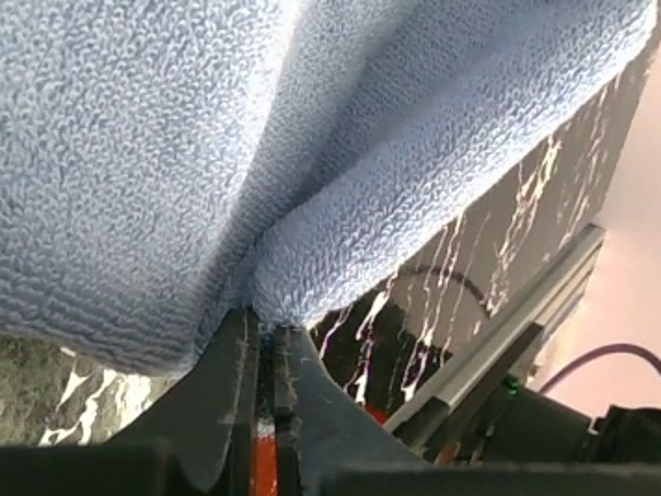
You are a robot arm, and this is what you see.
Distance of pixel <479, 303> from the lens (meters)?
about 0.408 m
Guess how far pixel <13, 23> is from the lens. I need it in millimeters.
about 84 mm
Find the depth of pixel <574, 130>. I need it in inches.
about 17.6 in
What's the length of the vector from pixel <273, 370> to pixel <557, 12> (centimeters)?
about 9.0 cm
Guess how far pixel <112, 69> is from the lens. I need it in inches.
about 3.9 in
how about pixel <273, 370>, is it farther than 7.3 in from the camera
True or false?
false
